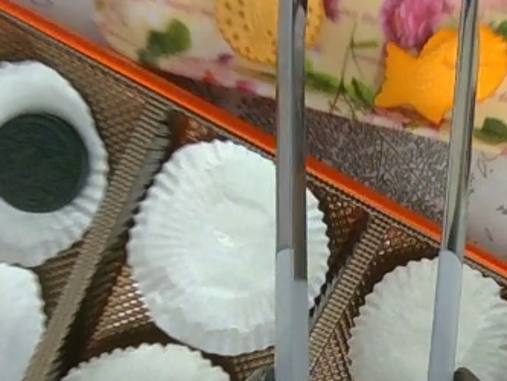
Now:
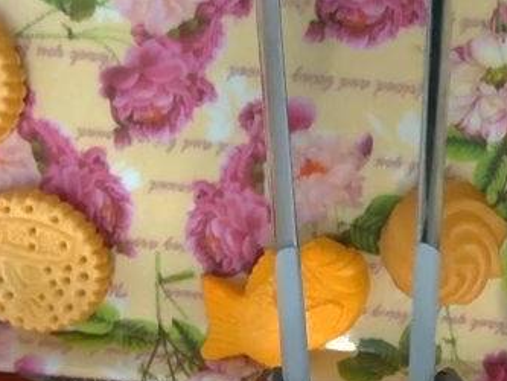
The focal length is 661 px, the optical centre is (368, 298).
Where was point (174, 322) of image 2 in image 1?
[353, 80]
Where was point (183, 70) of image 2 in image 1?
out of view
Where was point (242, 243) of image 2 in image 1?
[419, 26]
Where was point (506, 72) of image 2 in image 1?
out of view
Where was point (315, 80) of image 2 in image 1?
out of view
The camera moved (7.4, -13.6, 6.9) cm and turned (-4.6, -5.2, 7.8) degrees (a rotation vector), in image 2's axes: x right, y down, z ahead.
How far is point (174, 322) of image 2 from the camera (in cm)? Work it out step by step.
Match in image 1: (353, 80)
Lens distortion: small
Corrected for the turn = (353, 80) rotated by (4.6, 5.2, -7.8) degrees = (379, 20)
Parallax in y = 20 - 322 = -302 px
Pixels from centre = 20 - 298 = -278 px
Depth = (focal length × move down - pixels from centre × move ahead) / parallax = (661 × (-13.6) - (-278) × 6.9) / (-302) = (-8989.6 - (-1918.2)) / (-302) = -7071.4 / (-302) = 23.4 cm
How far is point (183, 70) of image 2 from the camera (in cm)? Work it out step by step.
Match in image 1: out of view, so can't triangulate
Depth by eye ≈ 20.5 cm
